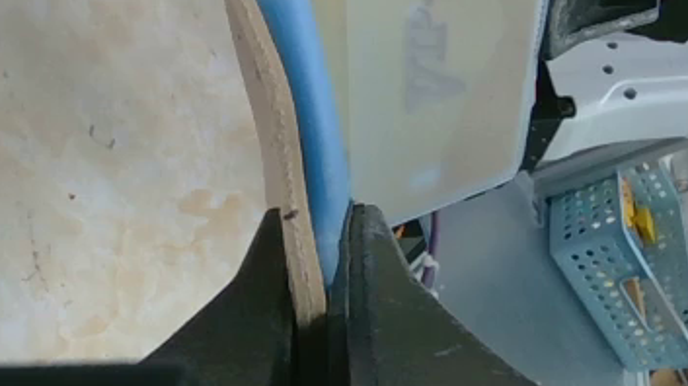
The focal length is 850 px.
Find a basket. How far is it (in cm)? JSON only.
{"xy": [628, 270], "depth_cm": 84.2}
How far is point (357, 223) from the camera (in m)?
0.135
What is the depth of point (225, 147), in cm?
48.2
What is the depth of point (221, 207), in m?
0.459
